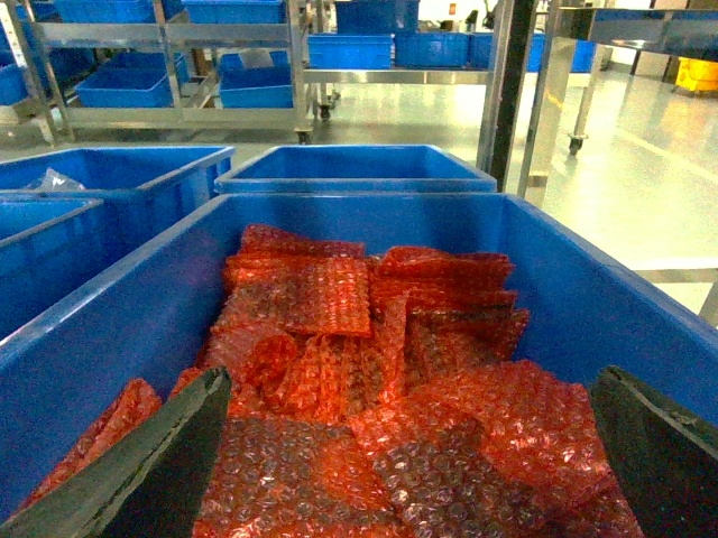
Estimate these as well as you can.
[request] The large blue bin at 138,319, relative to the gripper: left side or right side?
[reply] left
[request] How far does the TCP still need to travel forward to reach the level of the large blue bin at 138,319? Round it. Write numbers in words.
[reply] seventeen centimetres
